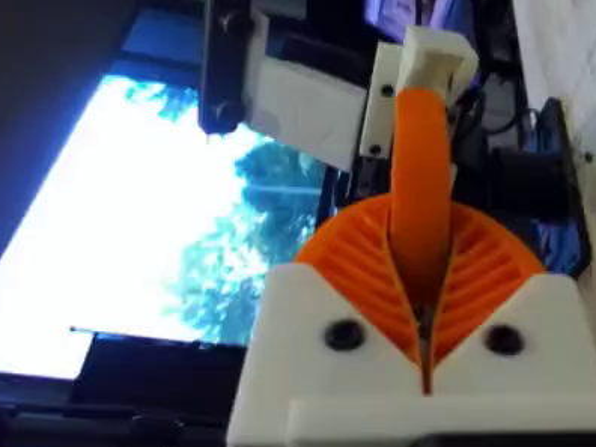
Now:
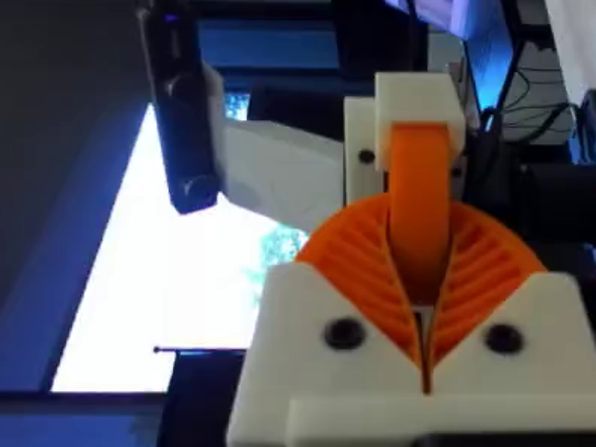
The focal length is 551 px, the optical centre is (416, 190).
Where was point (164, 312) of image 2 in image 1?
[84, 295]
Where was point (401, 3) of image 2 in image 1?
[378, 22]
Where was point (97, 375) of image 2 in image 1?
[0, 352]
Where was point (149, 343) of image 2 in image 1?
[64, 323]
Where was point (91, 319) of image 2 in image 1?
[2, 294]
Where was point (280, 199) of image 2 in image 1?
[300, 127]
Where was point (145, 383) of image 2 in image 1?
[51, 366]
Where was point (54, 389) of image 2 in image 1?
out of view
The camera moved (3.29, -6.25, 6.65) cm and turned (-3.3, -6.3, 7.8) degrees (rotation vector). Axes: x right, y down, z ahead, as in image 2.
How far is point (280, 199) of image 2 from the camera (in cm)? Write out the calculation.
Match in image 1: (300, 127)
Lens distortion: small
Corrected for the turn = (300, 127) rotated by (3.3, 6.3, -7.8) degrees = (352, 108)
Shift in y = 108 - 199 = -91 px
Pixels from centre = 108 - 190 = -82 px
Depth = (focal length * move down - pixels from centre * move ahead) / shift = (551 * (-6.25) - (-82) * 6.65) / (-91) = (-3443.75 - (-545.3)) / (-91) = -2898.45 / (-91) = 31.9 cm
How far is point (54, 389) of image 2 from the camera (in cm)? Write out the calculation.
Match in image 1: out of view, so can't triangulate
Depth: about 222.2 cm
